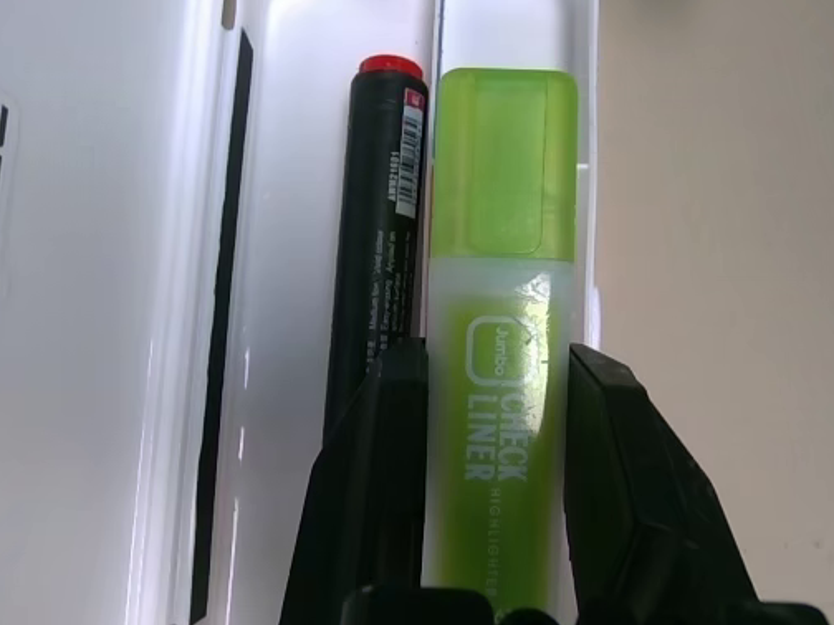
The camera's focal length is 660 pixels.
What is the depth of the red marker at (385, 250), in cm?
15.0
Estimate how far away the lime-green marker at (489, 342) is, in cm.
10.9
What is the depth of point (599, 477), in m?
0.091
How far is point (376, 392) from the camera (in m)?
0.095
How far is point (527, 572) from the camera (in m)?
0.102
